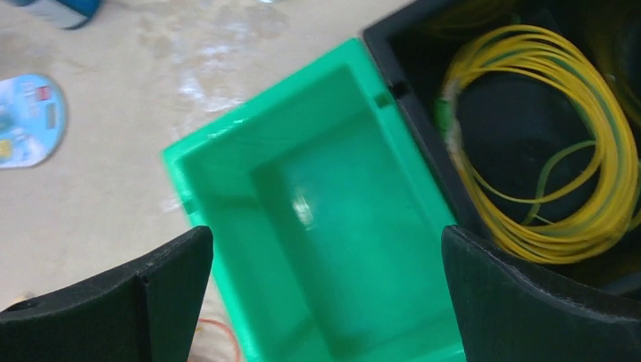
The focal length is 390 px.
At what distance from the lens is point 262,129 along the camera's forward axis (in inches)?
8.56

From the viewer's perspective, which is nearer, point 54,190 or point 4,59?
point 54,190

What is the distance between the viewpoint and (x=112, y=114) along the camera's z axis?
1.044 feet

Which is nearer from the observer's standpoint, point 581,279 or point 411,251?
point 581,279

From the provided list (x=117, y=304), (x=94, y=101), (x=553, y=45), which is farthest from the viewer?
(x=94, y=101)

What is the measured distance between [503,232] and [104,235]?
0.29 m

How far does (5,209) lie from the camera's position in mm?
343

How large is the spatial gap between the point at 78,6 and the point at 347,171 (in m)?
0.25

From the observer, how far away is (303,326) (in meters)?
0.24

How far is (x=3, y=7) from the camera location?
0.36 meters

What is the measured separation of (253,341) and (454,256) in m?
0.11

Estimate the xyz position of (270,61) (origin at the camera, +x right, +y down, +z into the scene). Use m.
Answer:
(-0.036, -0.086, 0.283)

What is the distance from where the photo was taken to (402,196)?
0.25 metres

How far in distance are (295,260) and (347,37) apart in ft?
0.52

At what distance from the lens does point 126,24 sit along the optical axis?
32.0cm

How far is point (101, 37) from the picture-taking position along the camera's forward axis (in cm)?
32.6

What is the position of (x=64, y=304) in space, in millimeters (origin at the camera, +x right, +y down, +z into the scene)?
(-49, 24, 75)

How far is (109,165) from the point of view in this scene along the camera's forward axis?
316 millimetres

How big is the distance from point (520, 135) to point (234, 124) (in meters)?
0.17

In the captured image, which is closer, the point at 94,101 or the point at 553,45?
the point at 553,45

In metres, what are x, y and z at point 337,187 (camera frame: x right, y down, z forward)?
(0.012, 0.005, 0.262)

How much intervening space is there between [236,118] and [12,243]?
279 mm

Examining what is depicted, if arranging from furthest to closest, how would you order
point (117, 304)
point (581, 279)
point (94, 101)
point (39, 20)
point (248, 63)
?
1. point (39, 20)
2. point (94, 101)
3. point (248, 63)
4. point (581, 279)
5. point (117, 304)
